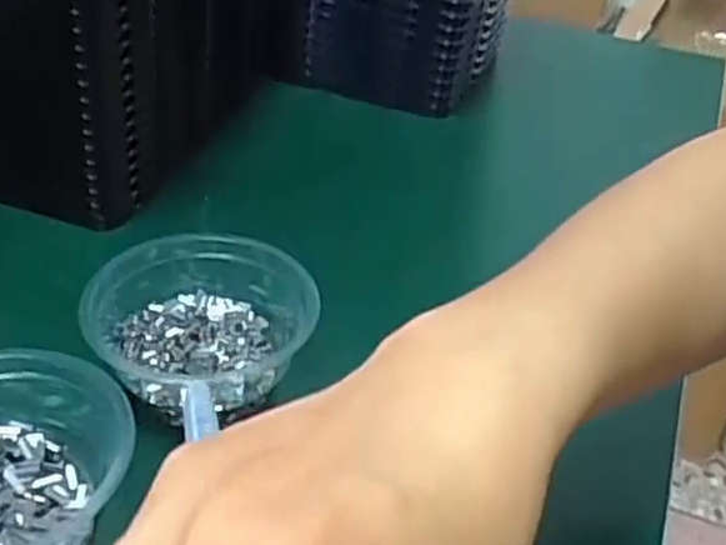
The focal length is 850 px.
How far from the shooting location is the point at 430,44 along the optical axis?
0.679 metres

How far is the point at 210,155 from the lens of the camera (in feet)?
2.251

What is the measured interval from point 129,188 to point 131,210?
16 millimetres

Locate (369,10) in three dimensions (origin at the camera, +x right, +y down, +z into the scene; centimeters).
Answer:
(0.5, -20.6, 66.9)

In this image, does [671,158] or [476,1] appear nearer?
[671,158]

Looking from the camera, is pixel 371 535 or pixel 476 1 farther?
pixel 476 1

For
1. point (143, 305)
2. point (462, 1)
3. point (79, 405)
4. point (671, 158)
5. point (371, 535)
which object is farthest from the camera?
point (462, 1)

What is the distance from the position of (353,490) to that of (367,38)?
57.0 cm

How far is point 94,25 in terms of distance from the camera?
1.504 ft

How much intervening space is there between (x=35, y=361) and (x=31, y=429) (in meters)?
0.033

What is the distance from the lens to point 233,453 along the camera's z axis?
7.33 inches

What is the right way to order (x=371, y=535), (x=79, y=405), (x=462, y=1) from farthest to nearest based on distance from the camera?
(x=462, y=1) → (x=79, y=405) → (x=371, y=535)

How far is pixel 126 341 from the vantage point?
1.383 feet

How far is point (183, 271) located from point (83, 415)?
0.109 meters

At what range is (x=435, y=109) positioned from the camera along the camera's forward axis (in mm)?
714

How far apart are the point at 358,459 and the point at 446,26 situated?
1.804 ft

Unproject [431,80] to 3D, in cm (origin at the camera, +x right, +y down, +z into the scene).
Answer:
(5.6, -15.7, 69.8)

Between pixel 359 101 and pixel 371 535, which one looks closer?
pixel 371 535

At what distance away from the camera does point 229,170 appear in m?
0.698

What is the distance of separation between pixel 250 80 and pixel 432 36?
0.151 metres

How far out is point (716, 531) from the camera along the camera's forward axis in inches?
53.16

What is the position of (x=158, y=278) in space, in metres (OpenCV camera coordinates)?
(-0.110, 0.003, 0.452)

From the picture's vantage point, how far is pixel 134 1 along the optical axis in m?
0.489
